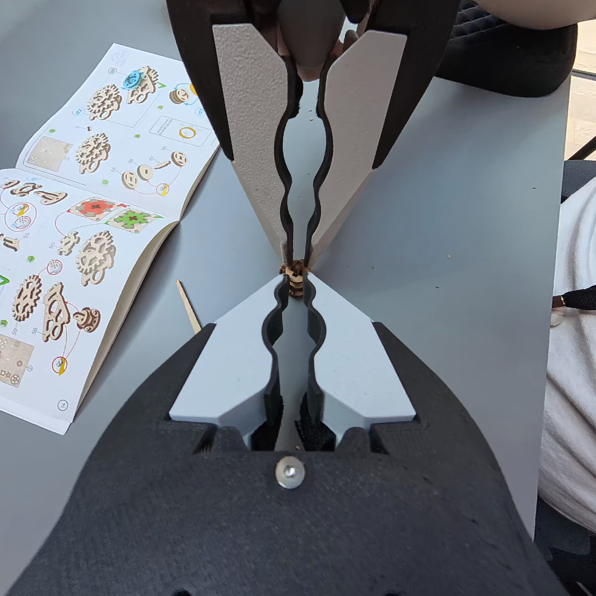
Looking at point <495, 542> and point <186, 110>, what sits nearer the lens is point <495, 542>.
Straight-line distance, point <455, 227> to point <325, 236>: 123 millimeters.
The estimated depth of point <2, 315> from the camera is 157 millimeters.
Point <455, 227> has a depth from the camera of 191 millimeters.
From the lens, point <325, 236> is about 133 millimeters away.
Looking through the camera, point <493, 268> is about 183 millimeters away.
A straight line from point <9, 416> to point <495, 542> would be 234 millimeters long.
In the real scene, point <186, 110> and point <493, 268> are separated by 280 millimeters, point to point.
